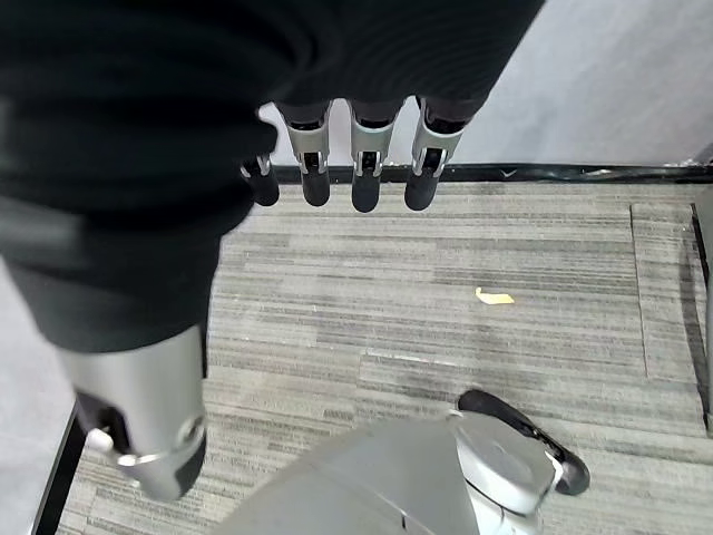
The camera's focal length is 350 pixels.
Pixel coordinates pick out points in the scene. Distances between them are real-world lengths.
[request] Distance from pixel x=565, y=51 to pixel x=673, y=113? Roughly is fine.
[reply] about 0.20 metres
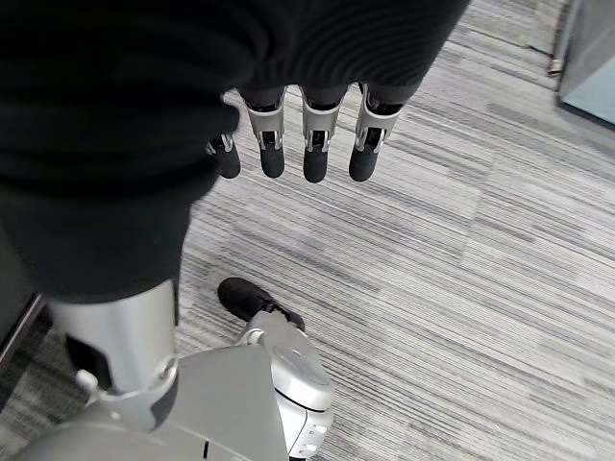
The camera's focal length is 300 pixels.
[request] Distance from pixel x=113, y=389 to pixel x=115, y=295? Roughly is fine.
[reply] about 0.03 metres
